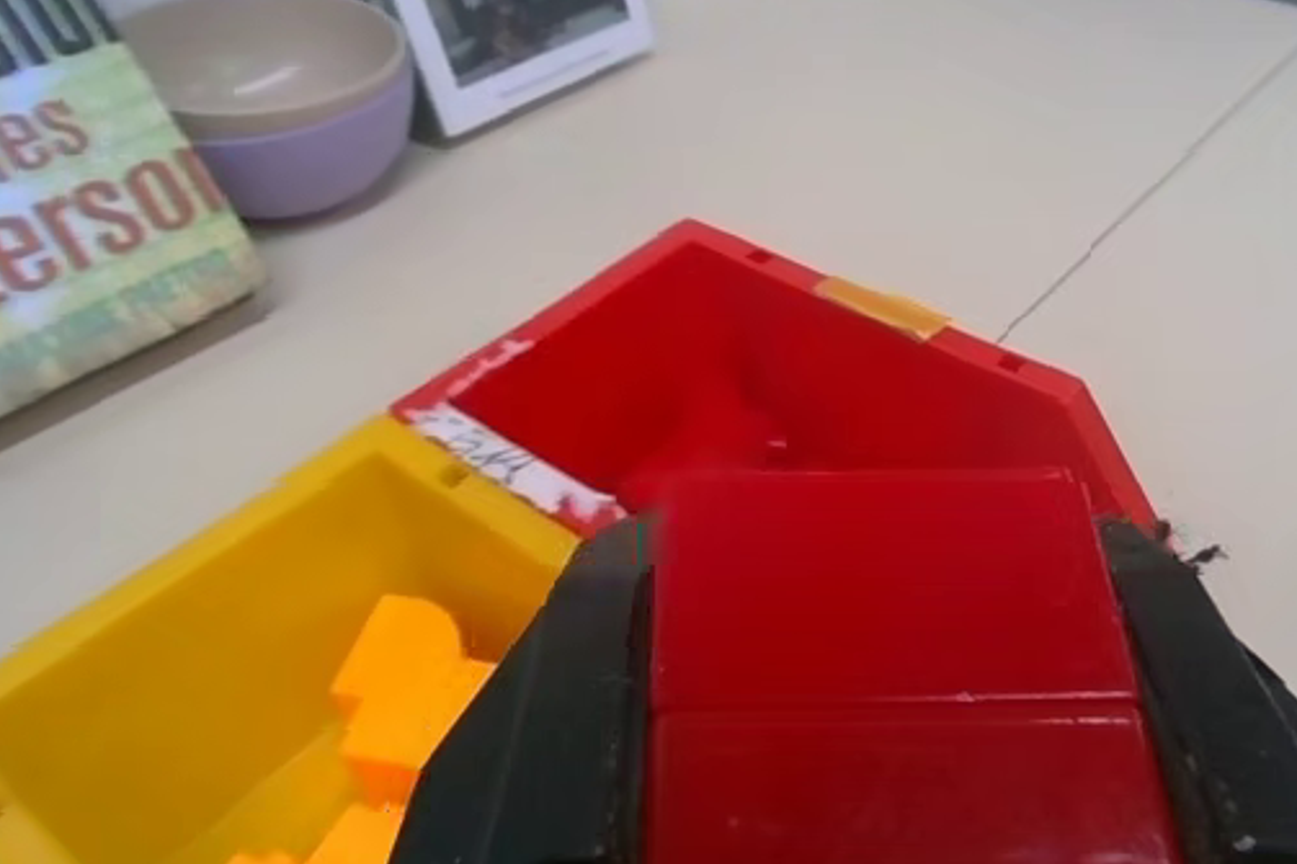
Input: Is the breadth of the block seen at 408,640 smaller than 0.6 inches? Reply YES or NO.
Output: NO
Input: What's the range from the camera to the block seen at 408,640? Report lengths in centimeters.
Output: ~26.1 centimeters
